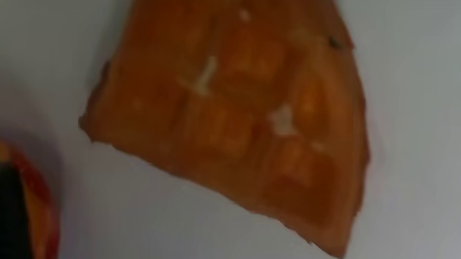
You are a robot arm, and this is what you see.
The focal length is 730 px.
Right or left: which way to slide the gripper toward the waffle at x=231, y=89?
Left
find the forward offset of the waffle at x=231, y=89 from the fingertips along the gripper's pointing direction
64 millimeters
